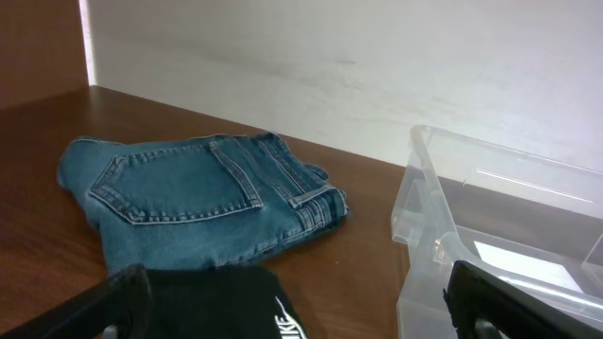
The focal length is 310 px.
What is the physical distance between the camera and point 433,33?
1.680 feet

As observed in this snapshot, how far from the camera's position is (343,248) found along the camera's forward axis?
37.5 centimetres

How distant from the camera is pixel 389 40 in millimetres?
529

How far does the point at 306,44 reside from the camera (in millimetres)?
559

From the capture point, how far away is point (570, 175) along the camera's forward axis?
15.91 inches

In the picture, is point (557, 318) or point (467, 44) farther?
point (467, 44)

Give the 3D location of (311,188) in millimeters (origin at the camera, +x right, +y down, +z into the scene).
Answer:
(12, 24, 383)

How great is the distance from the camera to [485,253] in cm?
41.5

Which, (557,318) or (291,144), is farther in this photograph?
(291,144)

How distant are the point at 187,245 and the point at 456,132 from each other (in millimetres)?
516

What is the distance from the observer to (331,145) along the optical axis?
634 millimetres

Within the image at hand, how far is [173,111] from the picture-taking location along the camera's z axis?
25.16 inches

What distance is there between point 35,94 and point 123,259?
512 mm

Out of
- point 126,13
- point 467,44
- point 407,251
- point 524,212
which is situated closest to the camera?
point 407,251

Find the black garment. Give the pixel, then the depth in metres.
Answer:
[216,304], 0.242 metres

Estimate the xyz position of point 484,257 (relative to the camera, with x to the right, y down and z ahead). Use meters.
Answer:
(0.245, 0.118, 0.409)

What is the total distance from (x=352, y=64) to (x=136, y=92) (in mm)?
465

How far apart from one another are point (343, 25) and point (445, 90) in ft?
0.701
